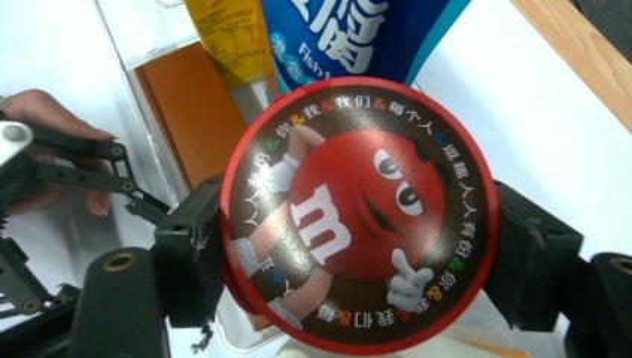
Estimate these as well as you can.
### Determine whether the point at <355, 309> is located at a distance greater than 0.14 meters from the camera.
no

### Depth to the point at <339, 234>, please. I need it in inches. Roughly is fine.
The depth is 3 inches.

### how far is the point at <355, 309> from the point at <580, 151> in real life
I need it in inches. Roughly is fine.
Best guess: 11 inches.

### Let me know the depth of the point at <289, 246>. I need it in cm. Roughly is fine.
The camera is 8 centimeters from the point at <289, 246>.

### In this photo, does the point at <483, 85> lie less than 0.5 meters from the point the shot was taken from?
yes

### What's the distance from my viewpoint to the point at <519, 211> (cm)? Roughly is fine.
About 8 centimeters from the camera.

